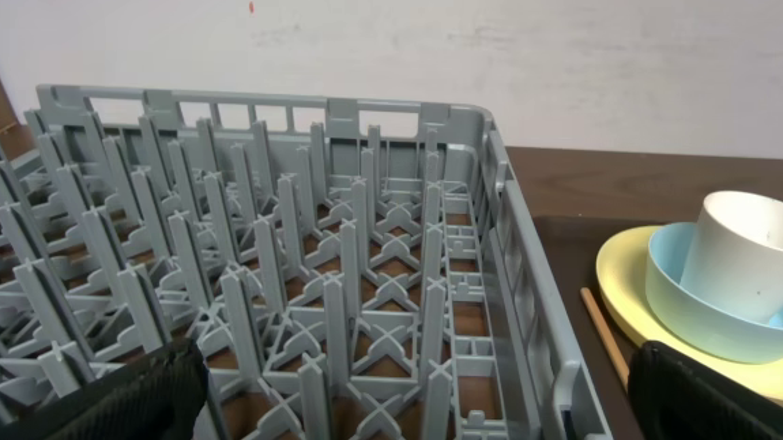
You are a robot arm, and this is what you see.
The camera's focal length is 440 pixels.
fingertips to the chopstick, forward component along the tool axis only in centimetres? 17.8
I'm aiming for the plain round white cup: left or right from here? right
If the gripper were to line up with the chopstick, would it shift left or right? right
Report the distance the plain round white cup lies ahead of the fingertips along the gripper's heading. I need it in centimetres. 16.0
